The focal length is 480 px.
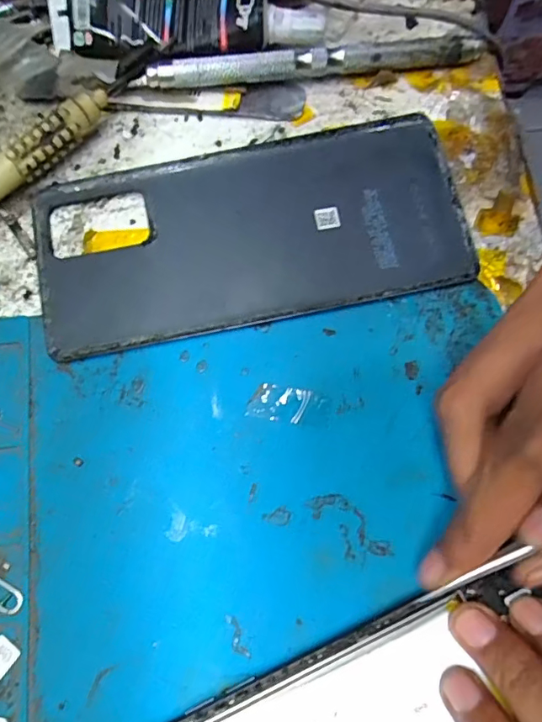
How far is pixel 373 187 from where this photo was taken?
7.44 inches

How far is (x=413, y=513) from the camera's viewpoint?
0.494 feet

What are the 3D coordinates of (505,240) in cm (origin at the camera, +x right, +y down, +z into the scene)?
(8.5, -4.2, 18.5)

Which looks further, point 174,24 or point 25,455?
point 174,24

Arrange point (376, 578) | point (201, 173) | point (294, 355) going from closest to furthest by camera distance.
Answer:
point (376, 578)
point (294, 355)
point (201, 173)

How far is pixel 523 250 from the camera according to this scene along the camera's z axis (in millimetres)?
184

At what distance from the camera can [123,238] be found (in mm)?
186

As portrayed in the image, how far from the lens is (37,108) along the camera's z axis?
0.207 m

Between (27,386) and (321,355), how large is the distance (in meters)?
0.102

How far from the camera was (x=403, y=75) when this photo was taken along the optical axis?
21.1cm

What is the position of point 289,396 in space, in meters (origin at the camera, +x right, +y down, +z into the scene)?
(0.006, 0.013, 0.164)

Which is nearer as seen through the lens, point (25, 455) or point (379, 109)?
point (25, 455)

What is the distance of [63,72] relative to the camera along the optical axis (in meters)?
0.209

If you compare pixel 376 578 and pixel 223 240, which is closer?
pixel 376 578

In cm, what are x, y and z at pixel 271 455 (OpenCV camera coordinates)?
(0.0, 3.2, 15.7)

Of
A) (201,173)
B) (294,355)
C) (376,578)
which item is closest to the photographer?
(376,578)

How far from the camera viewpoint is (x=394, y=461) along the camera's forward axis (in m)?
0.156

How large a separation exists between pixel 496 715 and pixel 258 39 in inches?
9.50

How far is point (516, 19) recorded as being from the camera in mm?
1146

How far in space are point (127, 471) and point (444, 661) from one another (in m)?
0.112

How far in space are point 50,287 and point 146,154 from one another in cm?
6.7

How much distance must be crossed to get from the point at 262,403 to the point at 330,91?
0.134 meters

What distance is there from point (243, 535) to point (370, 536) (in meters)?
0.040
